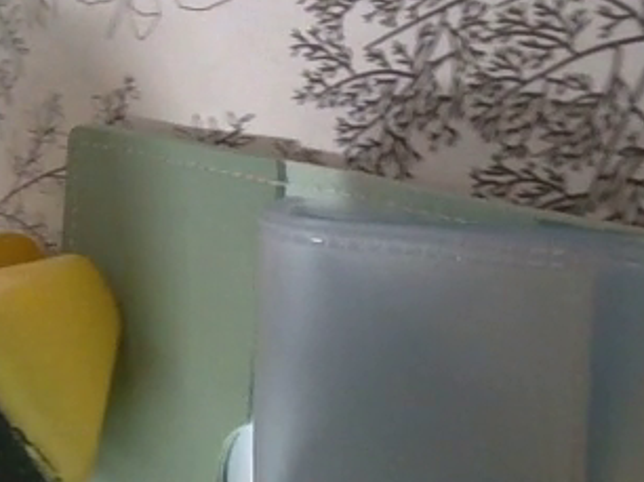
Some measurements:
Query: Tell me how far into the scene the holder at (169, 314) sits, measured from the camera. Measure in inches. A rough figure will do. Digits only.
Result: 6
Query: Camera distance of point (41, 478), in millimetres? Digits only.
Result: 123
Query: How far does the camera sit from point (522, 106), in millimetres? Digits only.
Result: 97
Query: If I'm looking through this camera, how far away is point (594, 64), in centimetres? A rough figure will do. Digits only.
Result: 9
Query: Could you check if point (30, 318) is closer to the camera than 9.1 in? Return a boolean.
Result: true
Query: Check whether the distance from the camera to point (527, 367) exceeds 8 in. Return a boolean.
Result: false
